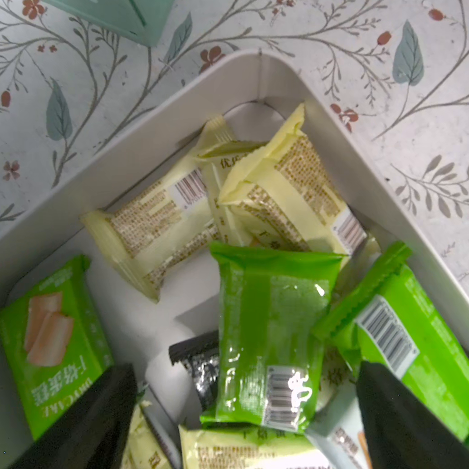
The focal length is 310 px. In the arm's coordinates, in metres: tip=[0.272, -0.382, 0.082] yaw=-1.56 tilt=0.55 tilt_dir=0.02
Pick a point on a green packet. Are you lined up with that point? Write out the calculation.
Green packet: at (270, 312)
Spot straight below the gripper: (242, 344)
Error right in the image ≈ 0.012 m
Error up in the image ≈ 0.012 m
Image right, in the arm's axes = (cos(yaw), sin(yaw)) = (cos(-1.56), sin(-1.56)) = (0.011, -1.000)
Image up, in the arm's axes = (-sin(yaw), cos(yaw)) = (1.000, 0.011)
Move = error right × image right + error up × image up = 0.012 × (0.011, -1.000) + 0.012 × (1.000, 0.011) = (0.012, -0.012) m
Target = tip + move = (0.272, -0.382) + (0.012, -0.012) = (0.284, -0.394) m
Distance to move = √(0.012² + (-0.012)²) = 0.017 m
Lined up (within 0.02 m)? 0.017 < 0.02, so yes
